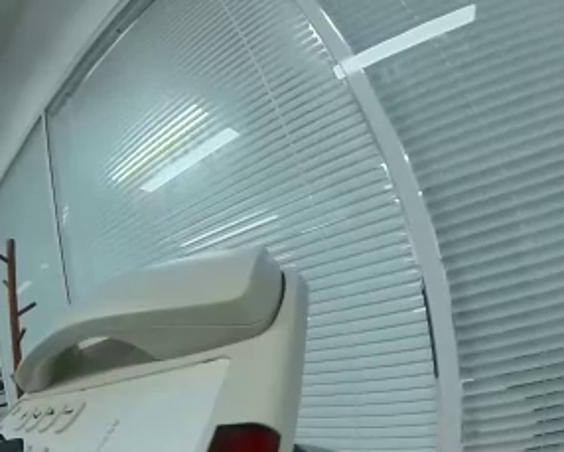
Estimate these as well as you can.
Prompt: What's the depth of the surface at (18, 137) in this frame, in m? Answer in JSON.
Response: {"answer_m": 1.317}

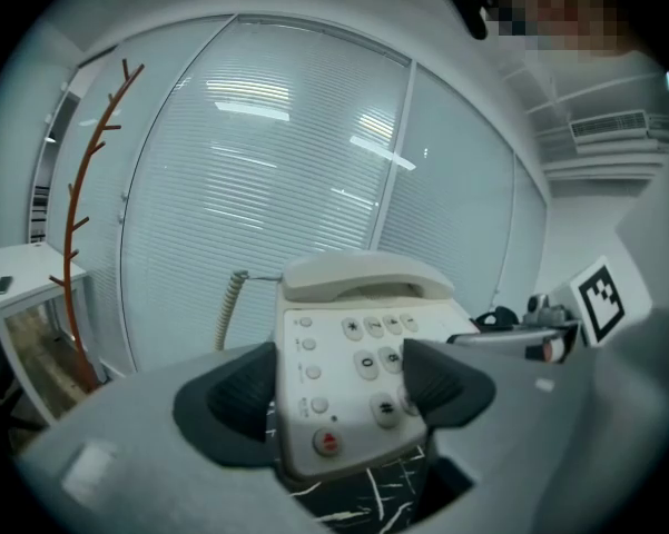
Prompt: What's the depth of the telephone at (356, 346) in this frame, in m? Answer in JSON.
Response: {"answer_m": 0.096}

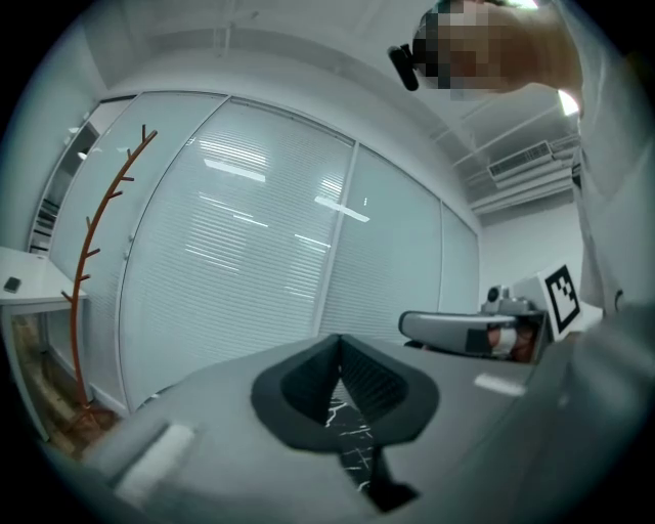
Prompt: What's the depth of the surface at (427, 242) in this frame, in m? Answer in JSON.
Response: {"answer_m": 1.332}

